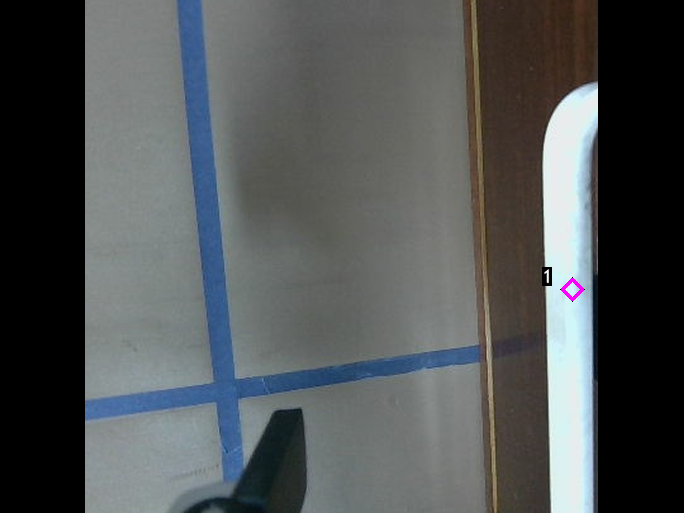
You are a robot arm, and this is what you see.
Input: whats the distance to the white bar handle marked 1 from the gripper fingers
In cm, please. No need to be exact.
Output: 5
